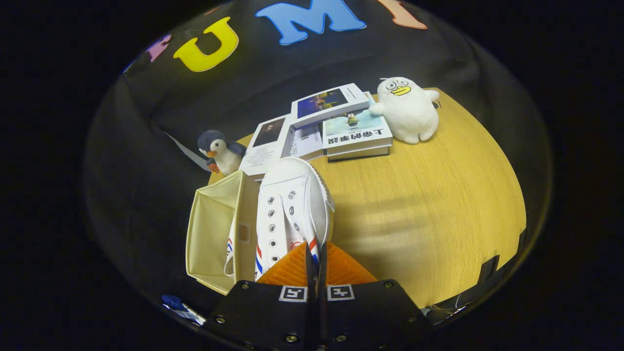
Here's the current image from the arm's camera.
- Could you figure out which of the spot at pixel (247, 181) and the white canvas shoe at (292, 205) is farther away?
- the spot at pixel (247, 181)
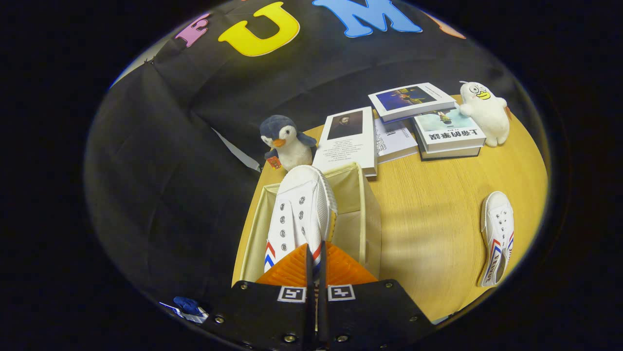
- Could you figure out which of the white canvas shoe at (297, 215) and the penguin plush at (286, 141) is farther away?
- the penguin plush
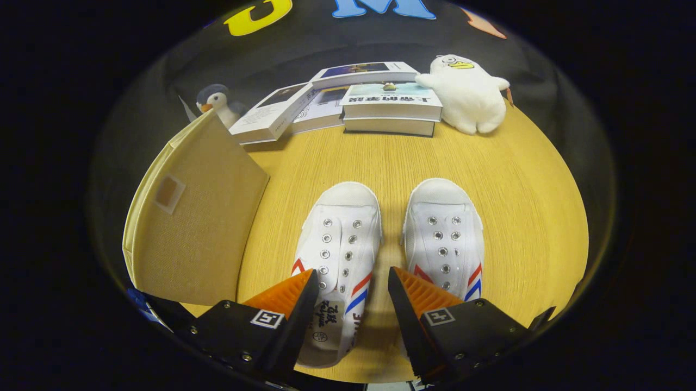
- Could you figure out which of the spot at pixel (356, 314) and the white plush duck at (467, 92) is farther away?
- the white plush duck at (467, 92)
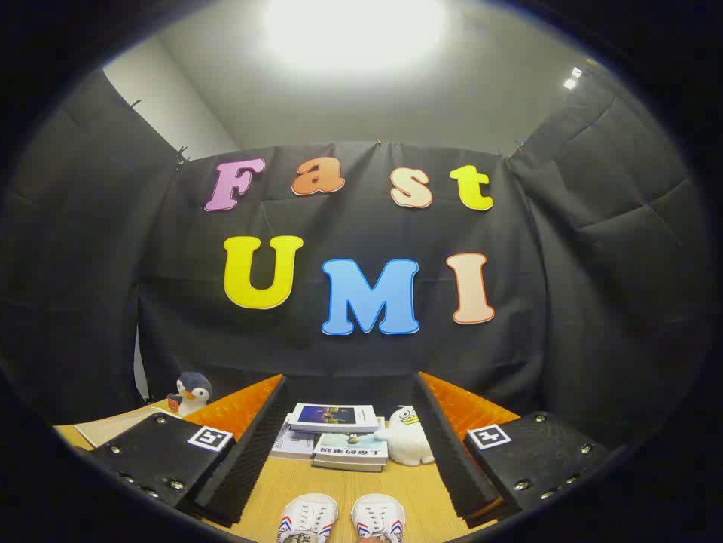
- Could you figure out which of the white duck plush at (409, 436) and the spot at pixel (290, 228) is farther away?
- the spot at pixel (290, 228)
